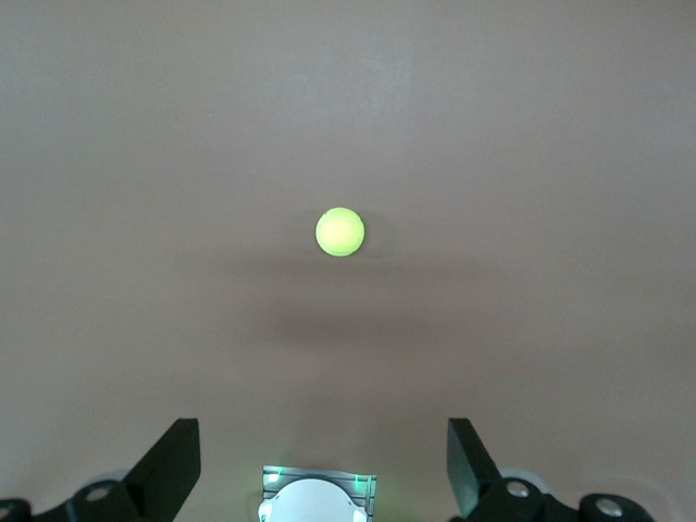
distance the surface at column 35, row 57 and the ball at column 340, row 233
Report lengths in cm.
46.1
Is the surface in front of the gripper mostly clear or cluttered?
The surface is mostly clear.
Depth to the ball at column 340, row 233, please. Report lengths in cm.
55.7
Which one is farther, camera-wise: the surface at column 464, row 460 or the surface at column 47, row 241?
surface at column 47, row 241
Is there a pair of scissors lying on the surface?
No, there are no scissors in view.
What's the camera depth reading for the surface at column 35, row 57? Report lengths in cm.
54.8
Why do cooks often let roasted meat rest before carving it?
Resting helps the meat keep more of its juices when it is cut.
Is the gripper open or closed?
It is open.
